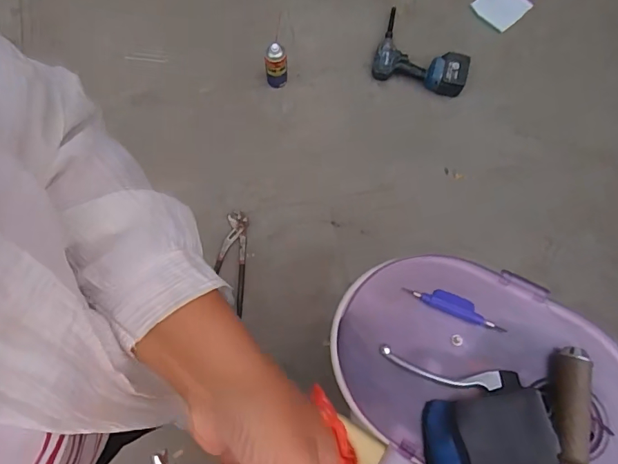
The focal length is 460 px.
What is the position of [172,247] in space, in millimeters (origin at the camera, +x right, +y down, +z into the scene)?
(-87, 10, 286)

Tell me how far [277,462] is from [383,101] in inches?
54.42

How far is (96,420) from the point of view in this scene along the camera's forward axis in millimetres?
254

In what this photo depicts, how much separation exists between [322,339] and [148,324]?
1091 mm

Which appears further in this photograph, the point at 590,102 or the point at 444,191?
the point at 590,102

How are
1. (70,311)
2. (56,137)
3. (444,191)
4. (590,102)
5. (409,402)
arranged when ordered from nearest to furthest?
(70,311), (56,137), (409,402), (444,191), (590,102)

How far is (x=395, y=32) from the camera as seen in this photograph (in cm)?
151.8

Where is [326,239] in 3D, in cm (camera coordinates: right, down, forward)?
(4.7, 1.8, 136.8)

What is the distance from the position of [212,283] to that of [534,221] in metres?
1.299

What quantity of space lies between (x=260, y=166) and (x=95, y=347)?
1.148 meters

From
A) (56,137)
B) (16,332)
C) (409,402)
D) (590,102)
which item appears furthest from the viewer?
(590,102)

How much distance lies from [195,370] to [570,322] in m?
0.534

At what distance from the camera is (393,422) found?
0.635 meters

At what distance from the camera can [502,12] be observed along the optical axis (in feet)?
5.214

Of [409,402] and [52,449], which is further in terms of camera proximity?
[409,402]

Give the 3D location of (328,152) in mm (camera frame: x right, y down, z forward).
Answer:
(56, -250, 1448)

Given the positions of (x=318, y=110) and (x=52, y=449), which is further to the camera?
(x=318, y=110)

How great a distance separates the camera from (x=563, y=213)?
1407 mm

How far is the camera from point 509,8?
1.596m

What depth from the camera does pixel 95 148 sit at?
281mm

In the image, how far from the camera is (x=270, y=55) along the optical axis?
1323 mm

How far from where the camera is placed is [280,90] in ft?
4.828

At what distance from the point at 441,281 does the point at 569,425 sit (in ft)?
0.680
